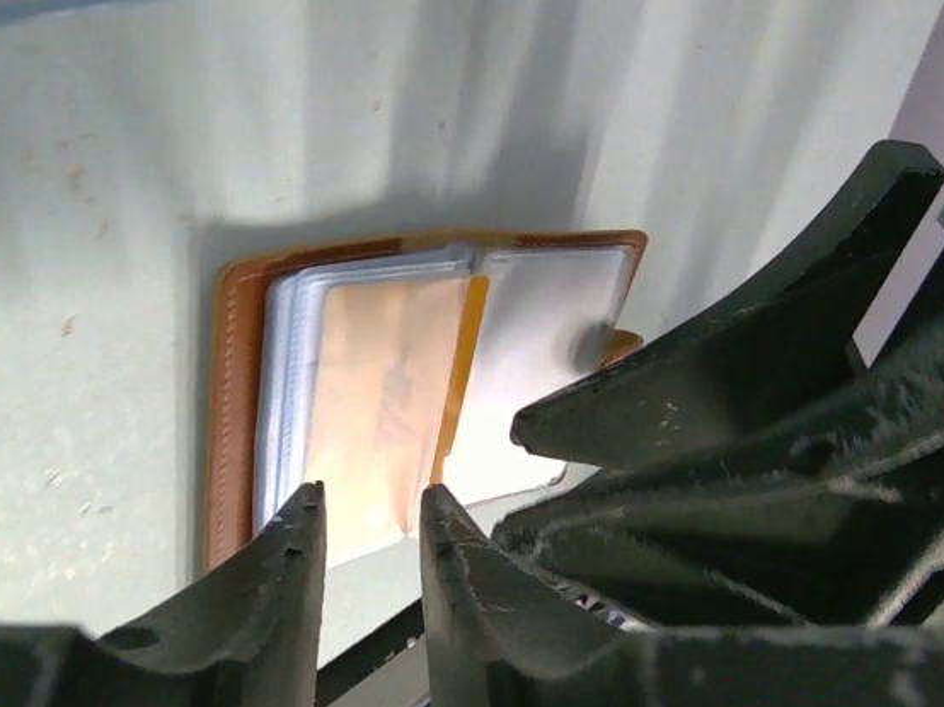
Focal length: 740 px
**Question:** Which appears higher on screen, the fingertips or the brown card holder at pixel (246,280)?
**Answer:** the brown card holder at pixel (246,280)

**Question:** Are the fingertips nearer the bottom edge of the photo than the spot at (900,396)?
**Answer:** yes

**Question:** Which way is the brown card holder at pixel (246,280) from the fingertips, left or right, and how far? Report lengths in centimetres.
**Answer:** left 3 cm

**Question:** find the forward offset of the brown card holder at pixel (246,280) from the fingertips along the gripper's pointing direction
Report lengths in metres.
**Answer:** 0.04 m

